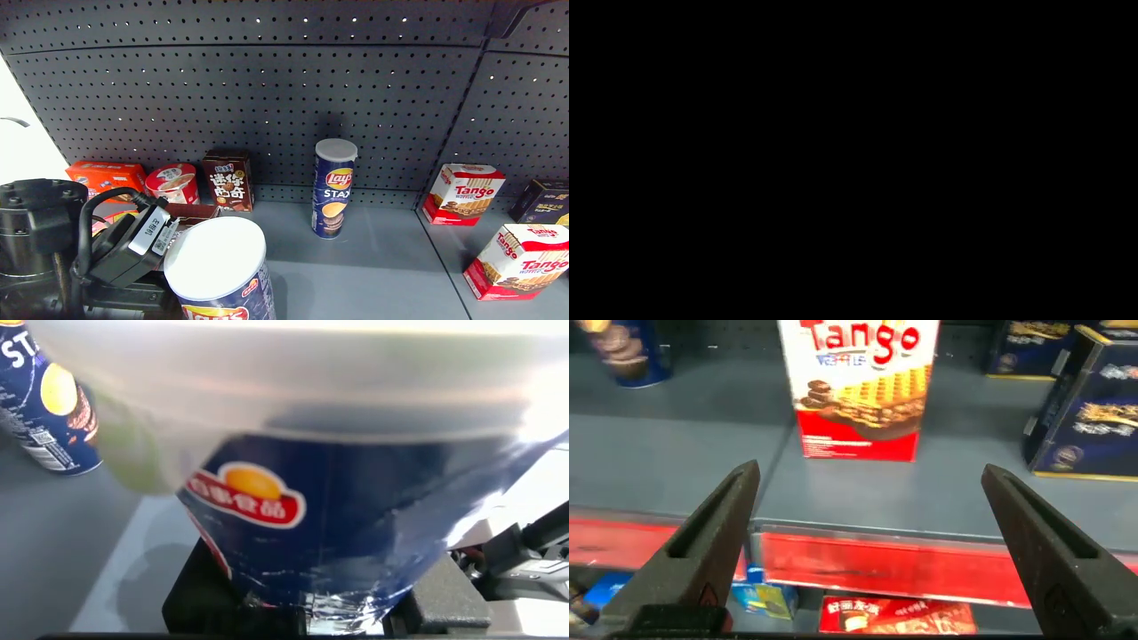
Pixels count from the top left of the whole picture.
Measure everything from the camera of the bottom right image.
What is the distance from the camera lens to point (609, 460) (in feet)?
0.88

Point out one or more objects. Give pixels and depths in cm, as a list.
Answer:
- red-and-white wafer box (858, 386): 21.3 cm

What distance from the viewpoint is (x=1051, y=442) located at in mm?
223

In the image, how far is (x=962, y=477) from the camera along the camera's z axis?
9.77 inches

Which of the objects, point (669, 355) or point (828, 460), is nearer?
point (828, 460)

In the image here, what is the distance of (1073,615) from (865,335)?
0.18 metres

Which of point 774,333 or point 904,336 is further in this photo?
point 774,333

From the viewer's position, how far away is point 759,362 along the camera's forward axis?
395mm

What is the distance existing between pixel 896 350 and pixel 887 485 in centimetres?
10.2

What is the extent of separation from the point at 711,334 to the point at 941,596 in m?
0.42

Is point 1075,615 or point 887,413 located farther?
point 887,413

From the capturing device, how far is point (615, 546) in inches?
9.21

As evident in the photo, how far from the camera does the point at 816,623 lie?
0.55 metres

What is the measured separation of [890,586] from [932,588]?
3.0cm

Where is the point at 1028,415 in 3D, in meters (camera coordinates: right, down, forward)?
(0.191, -0.068, 0.314)

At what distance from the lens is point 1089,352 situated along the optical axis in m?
0.18

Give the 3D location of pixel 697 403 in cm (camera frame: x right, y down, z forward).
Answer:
(-17.8, -8.5, 33.4)

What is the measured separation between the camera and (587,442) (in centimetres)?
28.8
